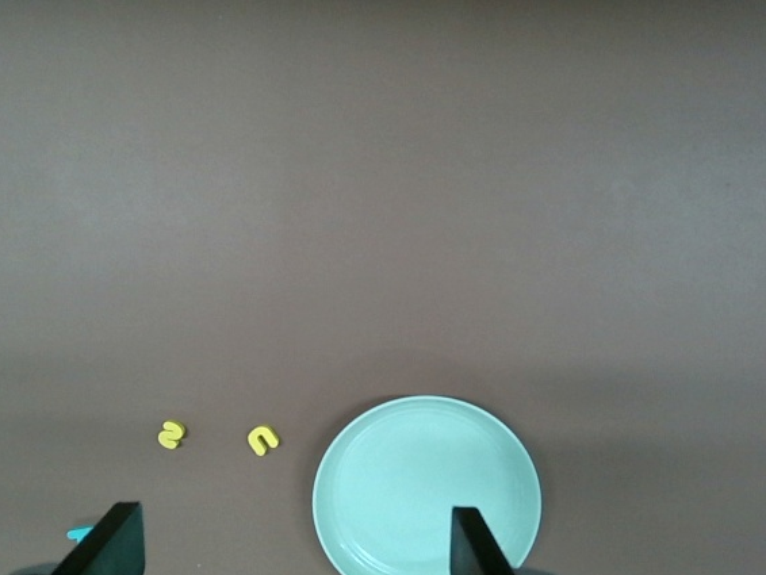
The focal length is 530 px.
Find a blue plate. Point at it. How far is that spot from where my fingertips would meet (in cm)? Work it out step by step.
Where the fingertips would meet: pixel (301, 517), depth ≈ 16.4 cm
Blue plate: pixel (418, 456), depth ≈ 47.0 cm
Forward = object depth - fingertip depth = 47.0 - 16.4 = 30.6 cm
Right of the fingertips ≈ 8.5 cm
Down from the fingertips ≈ 5.7 cm
Distance = sqrt(forward^2 + right^2 + down^2) = sqrt(30.6^2 + 8.5^2 + 5.7^2) = 32.3 cm
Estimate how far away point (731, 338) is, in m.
0.45
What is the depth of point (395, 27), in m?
0.44
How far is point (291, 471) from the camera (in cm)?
48.6
